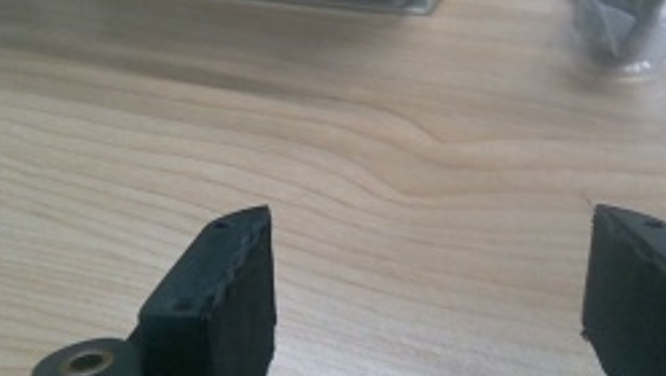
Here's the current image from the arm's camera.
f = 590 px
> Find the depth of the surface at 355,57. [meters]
0.233
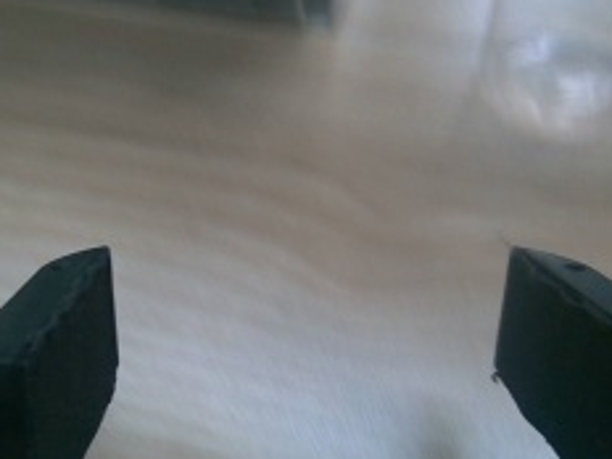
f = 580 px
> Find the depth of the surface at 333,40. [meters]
0.203
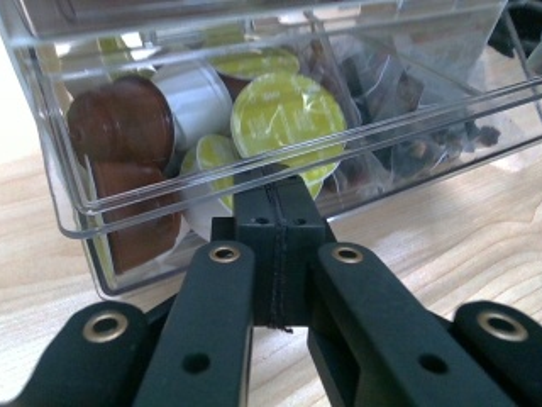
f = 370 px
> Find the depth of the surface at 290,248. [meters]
0.088
